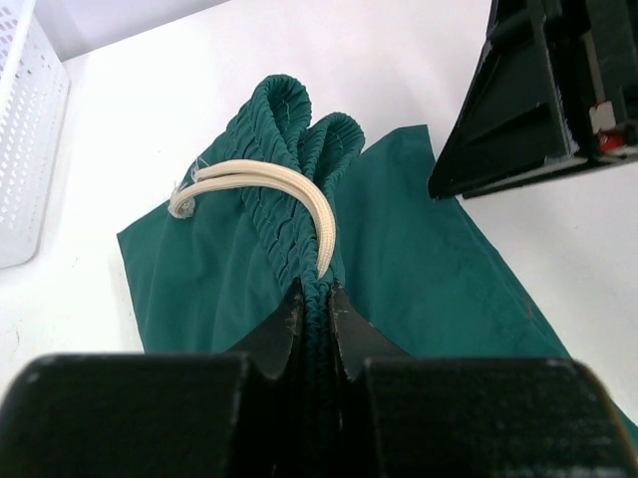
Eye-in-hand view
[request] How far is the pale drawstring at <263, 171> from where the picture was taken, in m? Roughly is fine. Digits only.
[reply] 0.16
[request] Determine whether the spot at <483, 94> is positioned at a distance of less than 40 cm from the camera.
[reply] yes
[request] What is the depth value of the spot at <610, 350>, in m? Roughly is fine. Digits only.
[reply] 0.27
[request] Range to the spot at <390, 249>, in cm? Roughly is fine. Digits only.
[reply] 33
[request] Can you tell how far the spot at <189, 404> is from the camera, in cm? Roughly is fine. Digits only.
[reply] 3
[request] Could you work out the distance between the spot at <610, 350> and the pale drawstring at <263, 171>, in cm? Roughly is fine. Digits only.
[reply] 28
